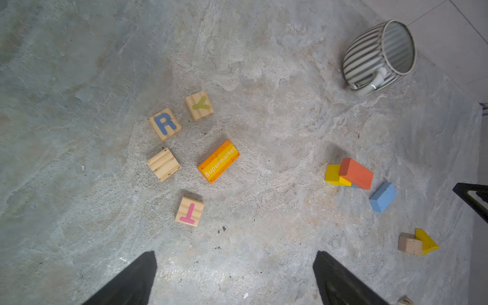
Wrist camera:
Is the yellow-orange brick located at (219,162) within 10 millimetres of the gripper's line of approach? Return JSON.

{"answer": false}

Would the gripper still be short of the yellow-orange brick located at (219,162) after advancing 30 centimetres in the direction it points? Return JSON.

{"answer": false}

